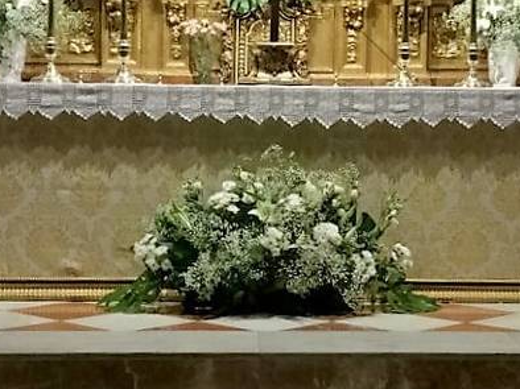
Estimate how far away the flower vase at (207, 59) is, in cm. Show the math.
Edge pixels: (204, 34), (204, 84)
Actual size ≈ 28.4 cm
Apparent size = 84 - 34 = 50 px
Focal length ≈ 1180 px
Depth = focal length · actual size / apparent size = 1180 · 28.4 / 50 = 670.2 cm
